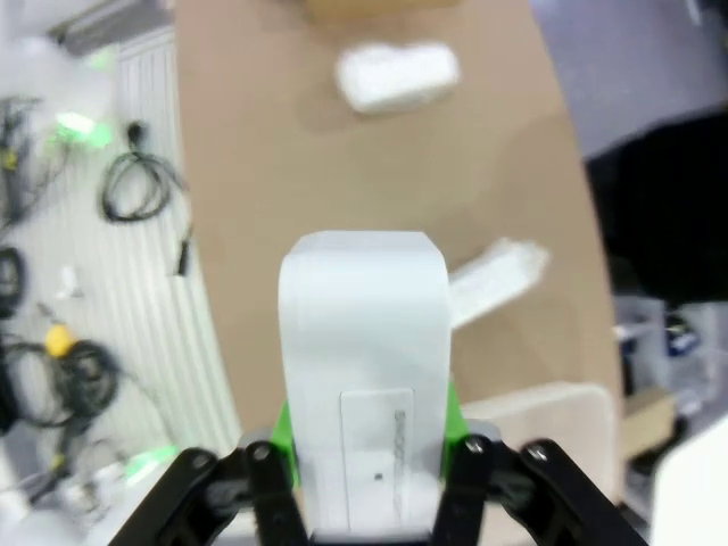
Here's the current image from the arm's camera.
the unwrapped clock at pixel x=364, y=377 distance from viewpoint ... 5 inches
d(pixel x=176, y=248, pixel x=175, y=362) ... 8 inches
pixel x=97, y=512 compared to pixel x=245, y=281, nearer ... pixel x=245, y=281
distance from the unwrapped clock at pixel x=364, y=377 to pixel x=97, y=512 ... 38 inches
pixel x=175, y=362 camera distance ... 28 inches
line length pixel x=102, y=395 to pixel x=159, y=448 ... 6 inches
